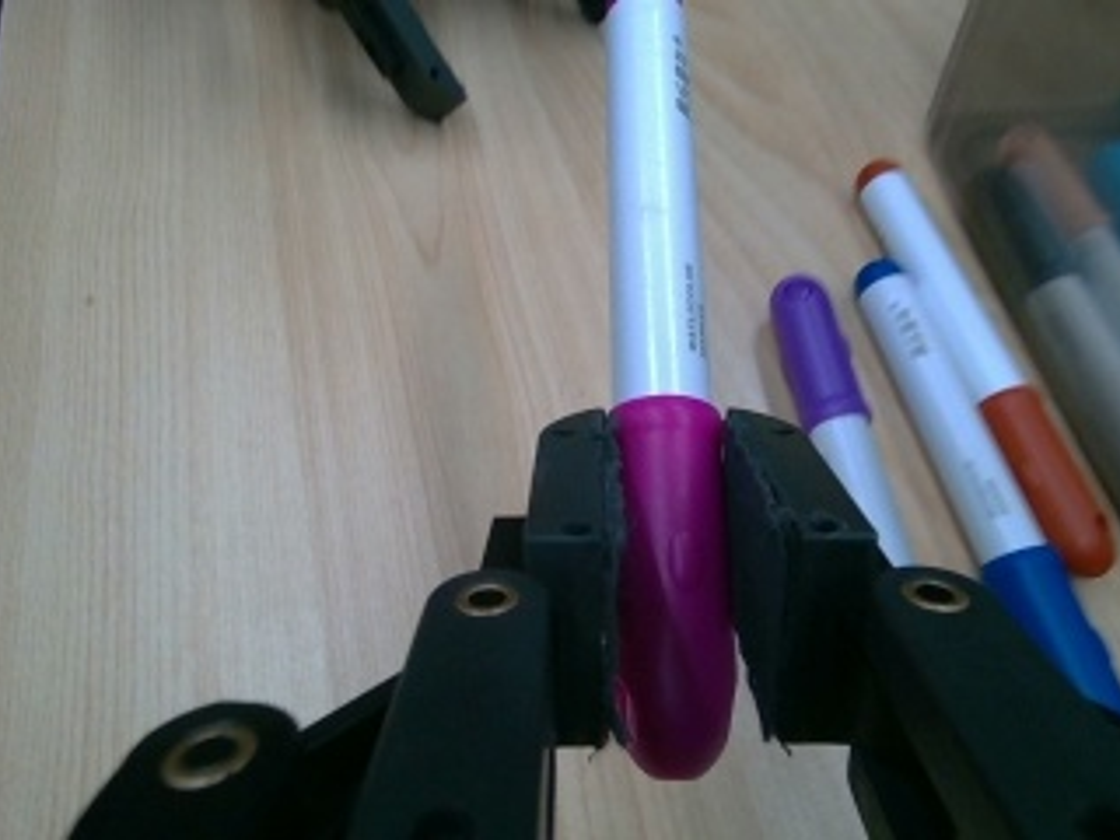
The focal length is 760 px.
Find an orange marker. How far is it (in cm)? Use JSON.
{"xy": [1009, 404], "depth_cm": 18.8}
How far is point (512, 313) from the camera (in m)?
0.212
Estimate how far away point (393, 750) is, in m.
0.052
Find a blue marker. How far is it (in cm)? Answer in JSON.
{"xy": [1023, 575], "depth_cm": 16.5}
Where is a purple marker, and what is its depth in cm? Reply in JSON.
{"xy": [834, 414], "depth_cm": 18.4}
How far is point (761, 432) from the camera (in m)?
0.095
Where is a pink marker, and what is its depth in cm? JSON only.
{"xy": [673, 684], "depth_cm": 8.8}
